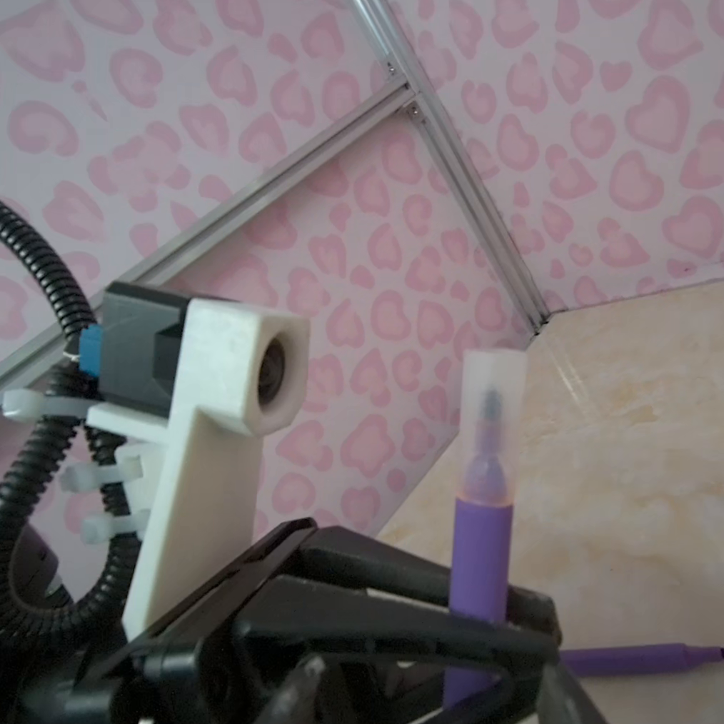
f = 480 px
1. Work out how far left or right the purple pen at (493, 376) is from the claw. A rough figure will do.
right 0.02 m
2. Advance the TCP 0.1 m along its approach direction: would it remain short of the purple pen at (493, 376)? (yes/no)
no
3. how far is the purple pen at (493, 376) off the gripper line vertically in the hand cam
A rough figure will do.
up 0.04 m
